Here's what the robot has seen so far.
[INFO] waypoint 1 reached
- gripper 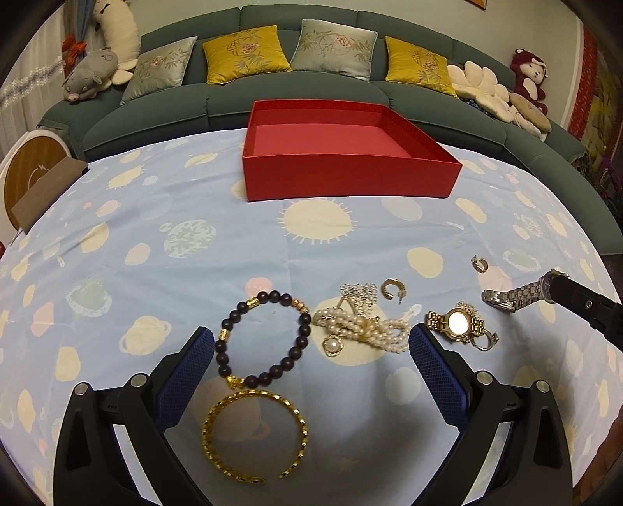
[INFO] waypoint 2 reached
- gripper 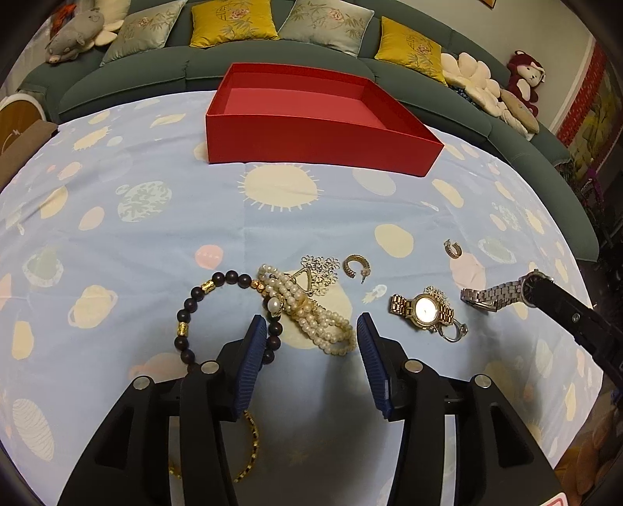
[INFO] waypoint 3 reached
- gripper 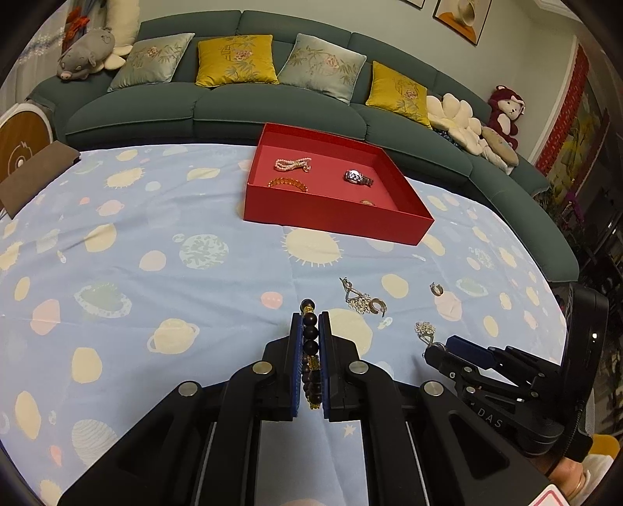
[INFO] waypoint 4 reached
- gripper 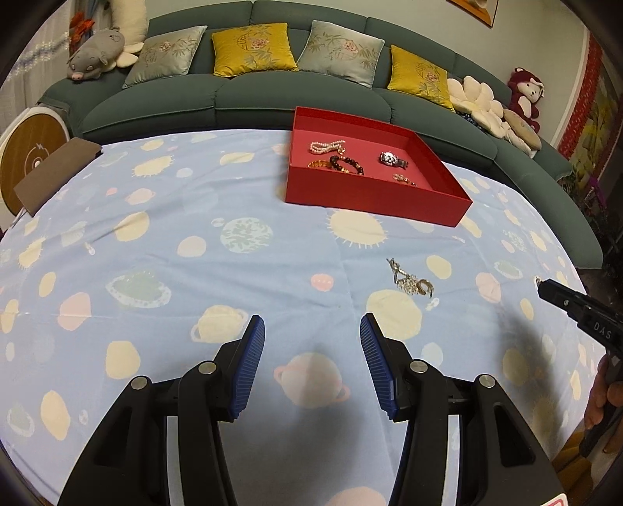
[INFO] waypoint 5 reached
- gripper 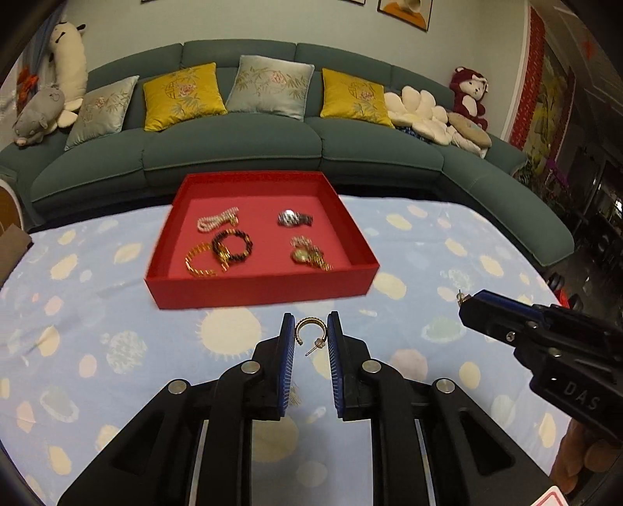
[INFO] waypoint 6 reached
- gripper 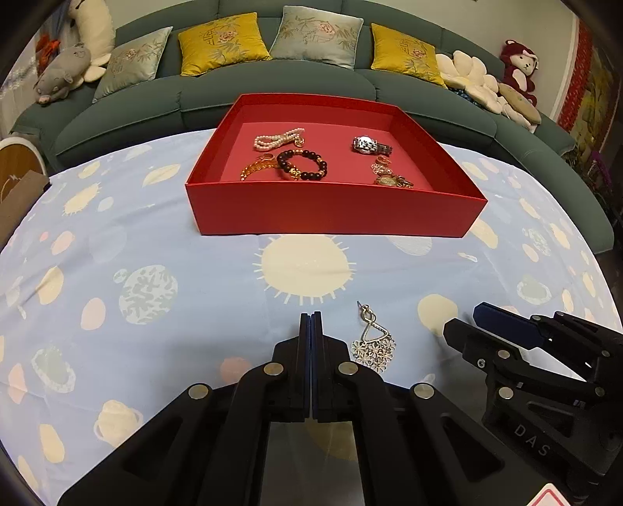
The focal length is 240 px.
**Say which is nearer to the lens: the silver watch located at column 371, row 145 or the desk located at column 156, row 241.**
desk

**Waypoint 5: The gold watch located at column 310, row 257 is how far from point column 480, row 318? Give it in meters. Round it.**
0.22

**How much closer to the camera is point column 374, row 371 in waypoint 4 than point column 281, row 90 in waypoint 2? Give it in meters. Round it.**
0.23

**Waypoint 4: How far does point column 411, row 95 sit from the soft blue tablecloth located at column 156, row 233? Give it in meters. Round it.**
1.33

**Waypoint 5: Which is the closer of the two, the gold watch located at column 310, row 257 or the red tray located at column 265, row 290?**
red tray

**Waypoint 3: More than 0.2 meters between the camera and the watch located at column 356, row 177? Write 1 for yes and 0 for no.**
1

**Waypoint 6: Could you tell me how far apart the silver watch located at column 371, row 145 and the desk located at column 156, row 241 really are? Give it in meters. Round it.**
0.26

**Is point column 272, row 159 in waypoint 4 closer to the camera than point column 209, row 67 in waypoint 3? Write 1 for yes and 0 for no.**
1

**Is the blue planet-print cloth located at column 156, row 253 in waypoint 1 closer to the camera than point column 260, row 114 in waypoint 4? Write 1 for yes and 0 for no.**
1

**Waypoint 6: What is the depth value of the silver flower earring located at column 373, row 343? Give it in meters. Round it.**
0.14

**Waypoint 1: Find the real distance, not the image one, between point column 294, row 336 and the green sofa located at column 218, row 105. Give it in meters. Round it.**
0.91

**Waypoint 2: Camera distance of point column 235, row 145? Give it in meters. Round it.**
0.18

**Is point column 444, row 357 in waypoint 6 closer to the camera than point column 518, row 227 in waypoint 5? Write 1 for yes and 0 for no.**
1

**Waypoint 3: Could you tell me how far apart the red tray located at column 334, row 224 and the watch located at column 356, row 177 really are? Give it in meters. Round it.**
0.16

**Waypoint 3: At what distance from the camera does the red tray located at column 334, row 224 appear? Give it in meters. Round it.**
0.28

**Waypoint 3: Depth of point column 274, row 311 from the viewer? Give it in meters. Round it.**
0.20

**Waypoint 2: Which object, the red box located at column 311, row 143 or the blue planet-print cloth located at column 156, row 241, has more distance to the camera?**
red box

